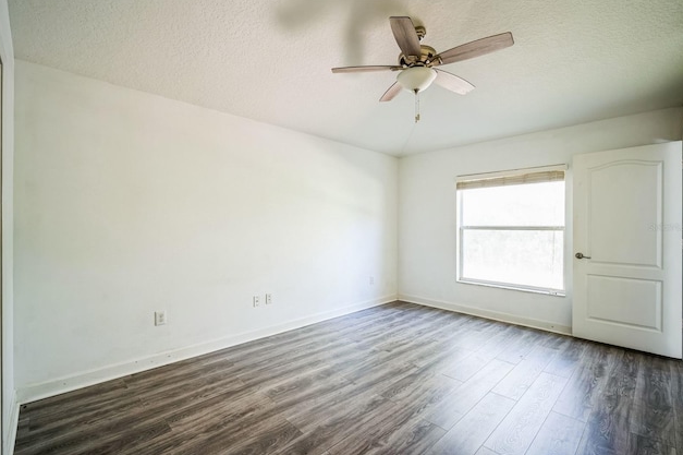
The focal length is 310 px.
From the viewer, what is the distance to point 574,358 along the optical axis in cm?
303

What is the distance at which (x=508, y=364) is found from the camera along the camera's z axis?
2.88m

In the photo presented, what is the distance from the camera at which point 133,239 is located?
2.74 meters

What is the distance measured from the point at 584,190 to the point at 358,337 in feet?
10.0

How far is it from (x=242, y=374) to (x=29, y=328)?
1598 mm

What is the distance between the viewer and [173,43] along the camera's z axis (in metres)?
2.09

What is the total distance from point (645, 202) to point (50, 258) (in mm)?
5407

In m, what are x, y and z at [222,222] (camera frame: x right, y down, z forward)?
(-1.27, -0.06, 3.31)

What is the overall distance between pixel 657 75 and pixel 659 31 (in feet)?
2.62

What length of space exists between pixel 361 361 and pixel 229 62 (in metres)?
2.79

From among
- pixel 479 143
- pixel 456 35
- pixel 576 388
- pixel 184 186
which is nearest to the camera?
pixel 456 35

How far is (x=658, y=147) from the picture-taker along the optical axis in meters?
3.10

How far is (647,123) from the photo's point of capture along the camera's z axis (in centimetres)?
329

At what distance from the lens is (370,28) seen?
6.37ft

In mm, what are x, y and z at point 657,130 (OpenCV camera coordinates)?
(3282, -1008, 3248)

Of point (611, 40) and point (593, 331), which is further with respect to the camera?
point (593, 331)

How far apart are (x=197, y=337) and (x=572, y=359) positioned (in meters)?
3.67

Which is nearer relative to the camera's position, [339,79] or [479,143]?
[339,79]

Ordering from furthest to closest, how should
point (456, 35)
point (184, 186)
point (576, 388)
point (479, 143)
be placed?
point (479, 143) > point (184, 186) > point (576, 388) > point (456, 35)

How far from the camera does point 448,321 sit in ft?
13.7

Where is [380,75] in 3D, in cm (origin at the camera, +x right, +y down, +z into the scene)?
(32, -123, 252)

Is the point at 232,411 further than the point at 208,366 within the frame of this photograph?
No

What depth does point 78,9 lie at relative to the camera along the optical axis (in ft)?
5.82
